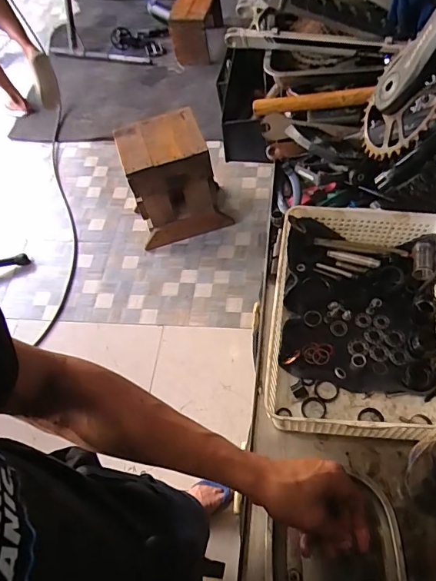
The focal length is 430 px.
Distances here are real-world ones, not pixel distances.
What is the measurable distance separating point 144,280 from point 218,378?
0.521 meters

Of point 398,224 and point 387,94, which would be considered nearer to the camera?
point 387,94

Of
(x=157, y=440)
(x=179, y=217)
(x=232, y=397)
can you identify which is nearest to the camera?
(x=157, y=440)

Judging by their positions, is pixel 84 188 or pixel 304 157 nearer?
pixel 304 157

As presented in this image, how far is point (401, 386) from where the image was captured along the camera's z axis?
566 millimetres

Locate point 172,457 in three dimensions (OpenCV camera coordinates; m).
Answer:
(-0.046, 0.171, 0.427)

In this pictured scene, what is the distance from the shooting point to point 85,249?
1.941 meters

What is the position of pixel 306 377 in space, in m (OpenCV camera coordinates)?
(0.125, 0.124, 0.591)

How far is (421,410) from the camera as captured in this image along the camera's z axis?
0.548m

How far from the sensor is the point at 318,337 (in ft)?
2.029

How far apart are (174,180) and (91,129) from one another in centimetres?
96.8

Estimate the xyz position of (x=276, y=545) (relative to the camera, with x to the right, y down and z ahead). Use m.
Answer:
(0.070, 0.308, 0.484)

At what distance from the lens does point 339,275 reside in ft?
2.209

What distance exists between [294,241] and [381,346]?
0.208m

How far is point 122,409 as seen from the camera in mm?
417

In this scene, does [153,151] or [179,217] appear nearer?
[153,151]

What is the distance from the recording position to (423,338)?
58.7 centimetres

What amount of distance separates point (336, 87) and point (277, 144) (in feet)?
0.517

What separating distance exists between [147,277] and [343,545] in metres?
1.479

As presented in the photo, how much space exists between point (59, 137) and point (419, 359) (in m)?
2.249

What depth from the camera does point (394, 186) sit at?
1.733ft

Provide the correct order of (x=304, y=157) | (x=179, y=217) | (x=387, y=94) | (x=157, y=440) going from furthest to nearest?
(x=179, y=217) > (x=304, y=157) > (x=387, y=94) > (x=157, y=440)

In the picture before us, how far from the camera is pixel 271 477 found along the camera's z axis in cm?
40.8
